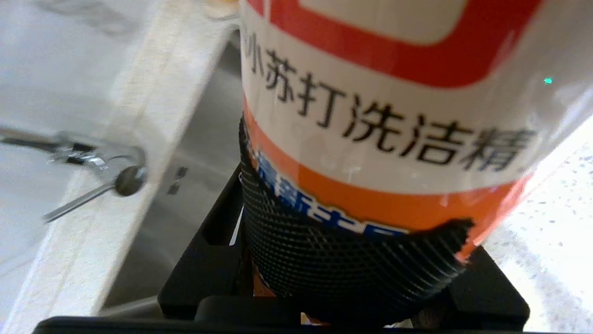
- Say which is more distant from the camera: point [176, 289] or point [564, 285].
= point [564, 285]
- Depth-wise, which is further back, point [200, 138] or point [528, 213]?
= point [200, 138]
- I need to know which is nearer the camera, point [509, 309] or point [572, 233].
= point [509, 309]
- what depth is point [41, 170] at
Report lengths in m. Roughly is fine. Digits only.
= 0.41
- Tell me how far it is between point [572, 233] and point [564, 285]. Report lengths in m. Roughly is fine. Digits only.
= 0.04
- I want to know how far point [41, 170] is from point [509, 309]. Report lengths in m. Roughly is fine. Digits only.
= 0.53
